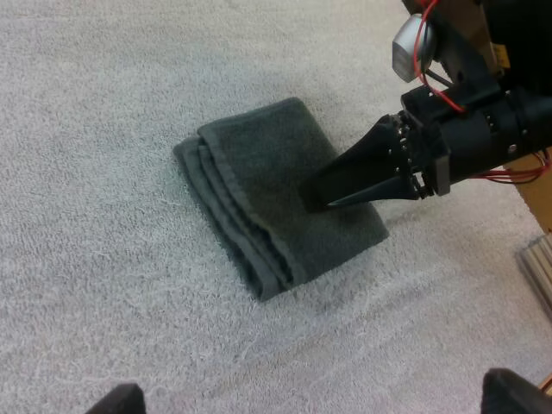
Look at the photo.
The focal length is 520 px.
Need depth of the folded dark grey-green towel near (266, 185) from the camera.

about 15.3 in

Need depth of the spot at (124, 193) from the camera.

about 13.9 in

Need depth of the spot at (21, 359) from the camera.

about 11.2 in

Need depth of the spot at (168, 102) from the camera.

about 15.8 in

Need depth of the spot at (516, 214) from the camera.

about 22.8 in

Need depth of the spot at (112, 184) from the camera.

about 13.8 in

